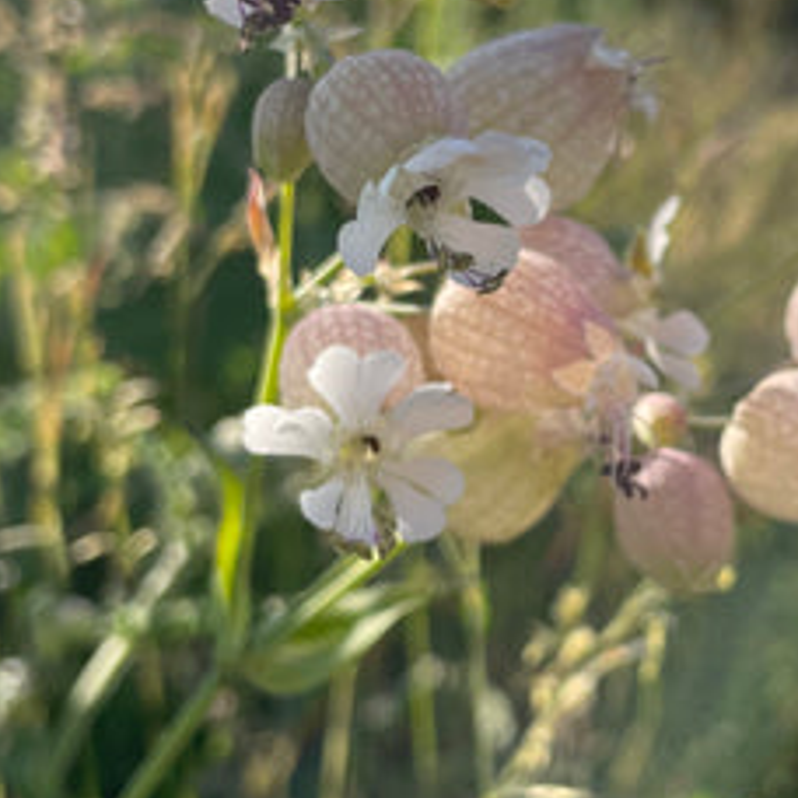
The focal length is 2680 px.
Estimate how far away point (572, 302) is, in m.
0.174
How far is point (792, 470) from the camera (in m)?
0.181
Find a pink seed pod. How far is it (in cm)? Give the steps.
Position in the image: (551, 99)
Endpoints: (460, 57), (624, 131)
Size in pixels = √((624 - 460)² + (131 - 57)²) = 180 px
True size ≈ 1.2 cm
Distance = focal length · true size / size in pixels = 2680 · 1.2 / 180 = 17.9 cm
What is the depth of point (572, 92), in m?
0.177
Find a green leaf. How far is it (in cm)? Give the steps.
Position in the image: (327, 642)
Endpoints: (246, 677), (425, 589)
Size in pixels = √((425 - 246)² + (677 - 589)²) = 199 px
True size ≈ 1.5 cm
Distance = focal length · true size / size in pixels = 2680 · 1.5 / 199 = 20.2 cm
